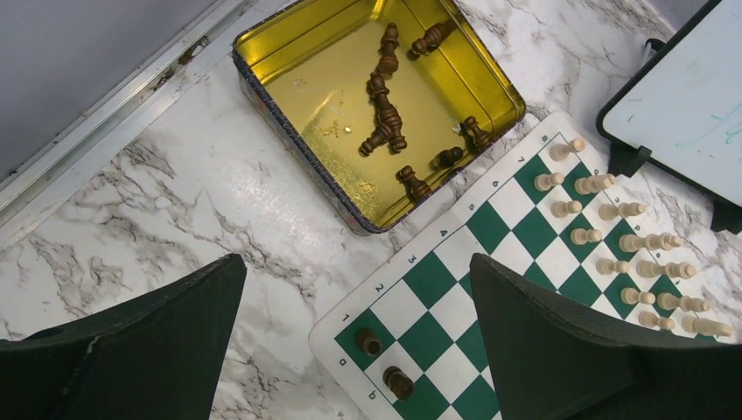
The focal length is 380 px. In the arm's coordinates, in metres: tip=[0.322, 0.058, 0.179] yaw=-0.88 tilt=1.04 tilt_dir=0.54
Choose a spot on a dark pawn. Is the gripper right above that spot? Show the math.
Dark pawn: at (397, 381)
Where the gripper would land: (310, 266)
Gap right in the image ≈ 0.064 m
Gap up in the image ≈ -0.086 m
Image right, in the arm's axes = (cos(yaw), sin(yaw)) = (cos(-0.88), sin(-0.88)) = (0.637, -0.771)
Image up, in the arm's axes = (-sin(yaw), cos(yaw)) = (0.771, 0.637)
Move = gap right × image right + gap up × image up = 0.064 × (0.637, -0.771) + (-0.086) × (0.771, 0.637) = (-0.026, -0.104) m
Goal = tip + move = (0.322, 0.058) + (-0.026, -0.104) = (0.296, -0.046) m
Length of the move = √((-0.026)² + (-0.104)²) = 0.107 m
Lined up (within 0.02 m)? 0.107 ≥ 0.02, so no
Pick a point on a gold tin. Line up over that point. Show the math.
Gold tin: at (307, 54)
Where the gripper would land: (310, 266)
Gap right in the image ≈ -0.010 m
Gap up in the image ≈ 0.177 m
Image right, in the arm's axes = (cos(yaw), sin(yaw)) = (cos(-0.88), sin(-0.88)) = (0.637, -0.771)
Image up, in the arm's axes = (-sin(yaw), cos(yaw)) = (0.771, 0.637)
Move = gap right × image right + gap up × image up = -0.010 × (0.637, -0.771) + 0.177 × (0.771, 0.637) = (0.130, 0.120) m
Goal = tip + move = (0.322, 0.058) + (0.130, 0.120) = (0.452, 0.178) m
Length of the move = √(0.130² + 0.120²) = 0.177 m
Lined up to begin with (within 0.02 m)? 0.177 ≥ 0.02, so no
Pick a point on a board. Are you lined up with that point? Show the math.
Board: at (410, 302)
Where the gripper would land: (310, 266)
Gap right in the image ≈ 0.084 m
Gap up in the image ≈ -0.030 m
Image right, in the arm's axes = (cos(yaw), sin(yaw)) = (cos(-0.88), sin(-0.88)) = (0.637, -0.771)
Image up, in the arm's axes = (-sin(yaw), cos(yaw)) = (0.771, 0.637)
Move = gap right × image right + gap up × image up = 0.084 × (0.637, -0.771) + (-0.030) × (0.771, 0.637) = (0.030, -0.084) m
Goal = tip + move = (0.322, 0.058) + (0.030, -0.084) = (0.352, -0.026) m
Length of the move = √(0.030² + (-0.084)²) = 0.089 m
Lined up (within 0.02 m)? 0.089 ≥ 0.02, so no
